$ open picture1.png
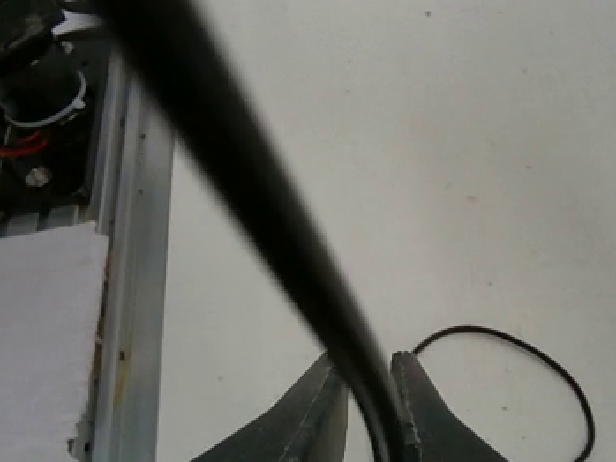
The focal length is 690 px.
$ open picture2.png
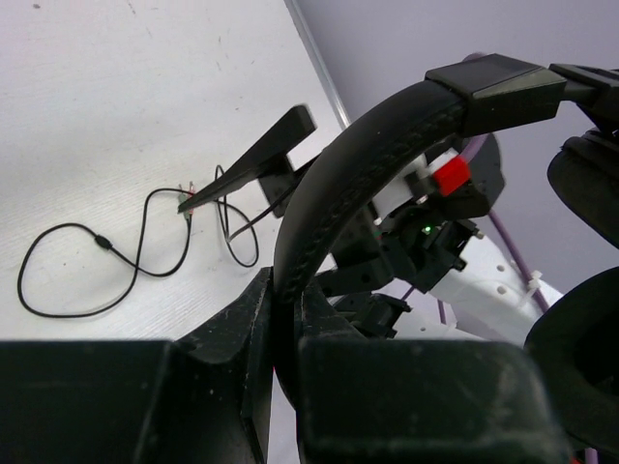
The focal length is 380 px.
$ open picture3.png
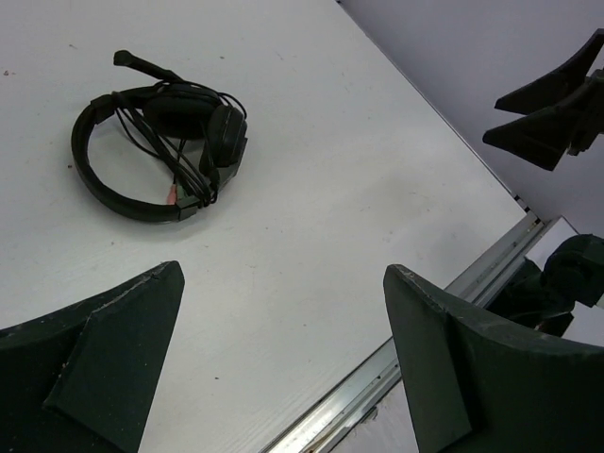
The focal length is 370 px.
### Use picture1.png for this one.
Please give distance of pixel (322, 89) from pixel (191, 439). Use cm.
Just about 28.1 centimeters.

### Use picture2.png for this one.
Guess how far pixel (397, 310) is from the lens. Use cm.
I'd estimate 51.7 centimeters.

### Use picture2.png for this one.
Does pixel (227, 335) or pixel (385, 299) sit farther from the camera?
Pixel (385, 299) is further away.

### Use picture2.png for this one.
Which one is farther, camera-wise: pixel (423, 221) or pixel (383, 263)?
Pixel (423, 221) sits farther back.

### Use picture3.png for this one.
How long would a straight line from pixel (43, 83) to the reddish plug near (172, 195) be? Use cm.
Looks like 20.6 centimeters.

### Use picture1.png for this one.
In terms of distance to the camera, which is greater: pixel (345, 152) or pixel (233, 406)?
The farther one is pixel (345, 152).

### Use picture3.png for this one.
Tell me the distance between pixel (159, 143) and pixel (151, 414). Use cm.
Close to 28.6 centimeters.

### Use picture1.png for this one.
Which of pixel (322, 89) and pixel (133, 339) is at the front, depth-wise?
pixel (133, 339)

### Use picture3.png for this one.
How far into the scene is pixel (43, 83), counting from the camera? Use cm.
Maybe 43.2 centimeters.

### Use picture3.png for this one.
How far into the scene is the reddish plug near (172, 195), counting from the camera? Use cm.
About 42.3 centimeters from the camera.

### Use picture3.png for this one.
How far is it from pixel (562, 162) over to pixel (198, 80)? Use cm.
Around 67.2 centimeters.

